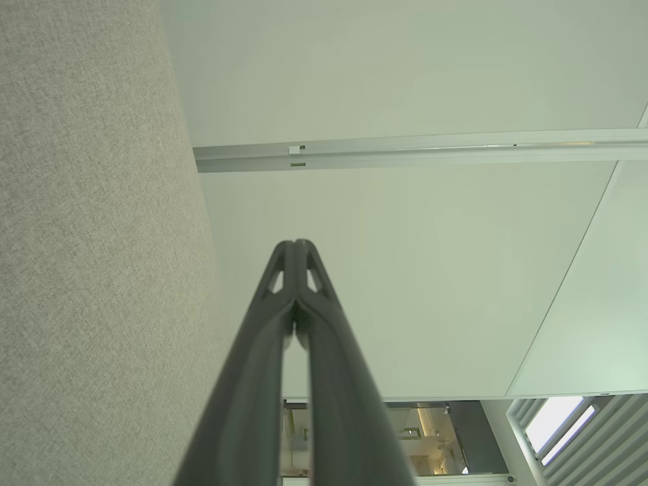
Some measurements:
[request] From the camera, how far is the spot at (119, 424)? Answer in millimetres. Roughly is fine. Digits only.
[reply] 224
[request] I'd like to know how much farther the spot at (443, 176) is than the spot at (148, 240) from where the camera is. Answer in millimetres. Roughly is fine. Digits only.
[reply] 530
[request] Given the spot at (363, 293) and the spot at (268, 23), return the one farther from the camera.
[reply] spot at (363, 293)
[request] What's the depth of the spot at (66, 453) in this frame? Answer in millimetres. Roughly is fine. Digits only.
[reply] 175
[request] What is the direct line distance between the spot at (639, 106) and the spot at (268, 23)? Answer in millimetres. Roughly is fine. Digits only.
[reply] 800
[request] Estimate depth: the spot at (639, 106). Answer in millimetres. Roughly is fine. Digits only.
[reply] 734
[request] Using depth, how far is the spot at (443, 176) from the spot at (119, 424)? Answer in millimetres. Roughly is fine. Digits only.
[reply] 774
